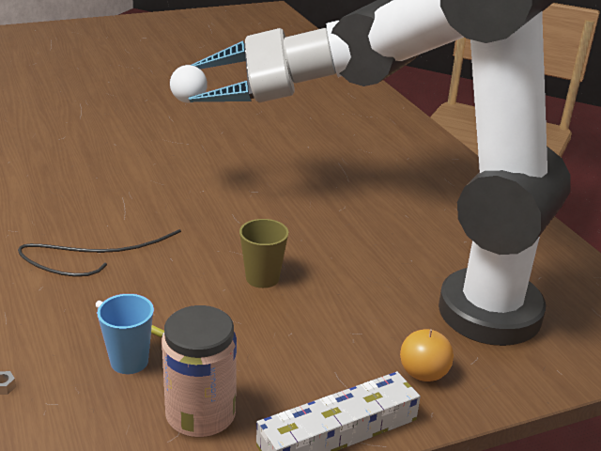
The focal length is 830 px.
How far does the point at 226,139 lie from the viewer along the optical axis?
5.133 ft

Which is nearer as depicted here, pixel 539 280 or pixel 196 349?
pixel 196 349

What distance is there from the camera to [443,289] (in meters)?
1.134

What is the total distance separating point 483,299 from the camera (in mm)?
1093

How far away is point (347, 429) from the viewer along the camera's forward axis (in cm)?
91.3

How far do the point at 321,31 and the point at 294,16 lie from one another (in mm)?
1022

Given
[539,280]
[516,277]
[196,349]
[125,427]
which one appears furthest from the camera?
[539,280]

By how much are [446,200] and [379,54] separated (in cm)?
33.6

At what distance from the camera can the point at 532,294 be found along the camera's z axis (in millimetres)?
1133

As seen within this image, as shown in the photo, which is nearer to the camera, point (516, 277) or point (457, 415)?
point (457, 415)

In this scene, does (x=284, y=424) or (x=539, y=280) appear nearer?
(x=284, y=424)

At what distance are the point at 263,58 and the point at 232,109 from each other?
0.470m

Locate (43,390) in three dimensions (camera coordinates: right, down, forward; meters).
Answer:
(-0.306, 0.196, 0.977)

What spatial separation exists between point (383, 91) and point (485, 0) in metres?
0.896

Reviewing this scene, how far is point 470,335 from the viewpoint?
1092 mm

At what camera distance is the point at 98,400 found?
967 mm

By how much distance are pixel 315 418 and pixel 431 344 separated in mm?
180

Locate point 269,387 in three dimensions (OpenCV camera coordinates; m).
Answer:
(-0.037, 0.196, 1.002)

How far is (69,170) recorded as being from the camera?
56.43 inches

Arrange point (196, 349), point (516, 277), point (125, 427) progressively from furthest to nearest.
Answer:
1. point (516, 277)
2. point (125, 427)
3. point (196, 349)

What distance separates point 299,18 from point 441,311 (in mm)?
1265

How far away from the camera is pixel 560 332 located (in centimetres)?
112.3

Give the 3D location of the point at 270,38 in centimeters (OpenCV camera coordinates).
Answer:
(-4.4, -27.8, 123.7)
